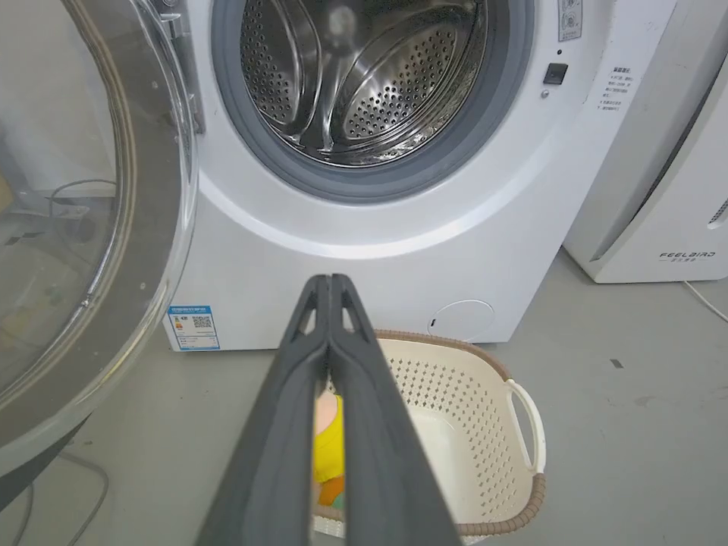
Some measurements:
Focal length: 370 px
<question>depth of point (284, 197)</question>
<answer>Close to 18.7 inches.</answer>
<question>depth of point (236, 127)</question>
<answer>Close to 16.1 inches.</answer>
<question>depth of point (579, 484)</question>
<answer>Close to 21.6 inches.</answer>
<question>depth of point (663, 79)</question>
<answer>Close to 26.7 inches.</answer>
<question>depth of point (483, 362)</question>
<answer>Close to 20.5 inches.</answer>
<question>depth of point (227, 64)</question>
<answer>Close to 14.5 inches.</answer>
